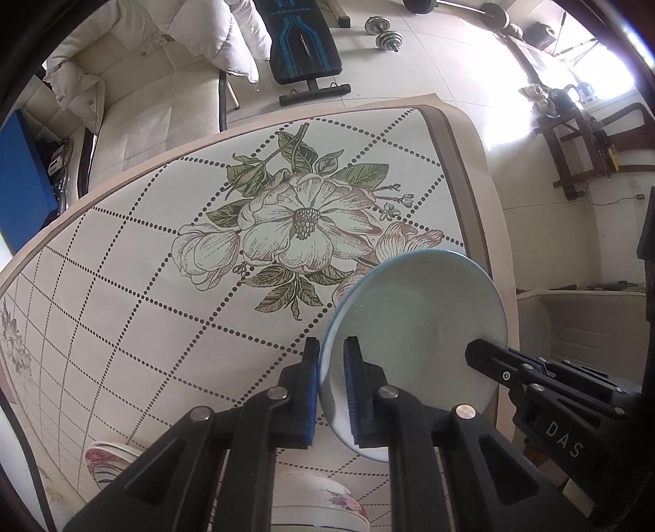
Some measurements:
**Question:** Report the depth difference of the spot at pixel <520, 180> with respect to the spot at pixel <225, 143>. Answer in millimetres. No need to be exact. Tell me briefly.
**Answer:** About 815mm further away.

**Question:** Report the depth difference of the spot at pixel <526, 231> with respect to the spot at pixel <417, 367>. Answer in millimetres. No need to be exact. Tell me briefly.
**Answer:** About 819mm further away.

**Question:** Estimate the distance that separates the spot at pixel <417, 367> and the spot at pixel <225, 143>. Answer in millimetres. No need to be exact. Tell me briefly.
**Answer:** roughly 221mm

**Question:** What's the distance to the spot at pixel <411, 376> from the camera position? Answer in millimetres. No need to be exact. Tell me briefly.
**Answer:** 167mm from the camera.

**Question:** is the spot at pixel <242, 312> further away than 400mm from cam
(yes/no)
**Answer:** no

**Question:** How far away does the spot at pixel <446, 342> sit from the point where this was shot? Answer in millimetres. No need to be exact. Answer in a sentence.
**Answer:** It's about 159mm away.

